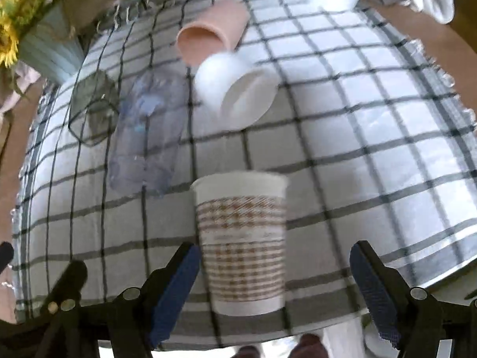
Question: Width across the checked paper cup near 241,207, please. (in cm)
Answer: Around 5.8 centimeters

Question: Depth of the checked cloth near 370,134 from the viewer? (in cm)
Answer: Around 24.0 centimeters

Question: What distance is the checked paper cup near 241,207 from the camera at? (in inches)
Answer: Around 5.9 inches

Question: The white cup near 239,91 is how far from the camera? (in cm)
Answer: Around 20.8 centimeters

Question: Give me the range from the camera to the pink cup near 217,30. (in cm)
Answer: Around 23.3 centimeters

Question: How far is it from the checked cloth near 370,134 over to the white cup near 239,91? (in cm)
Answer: Around 14.0 centimeters

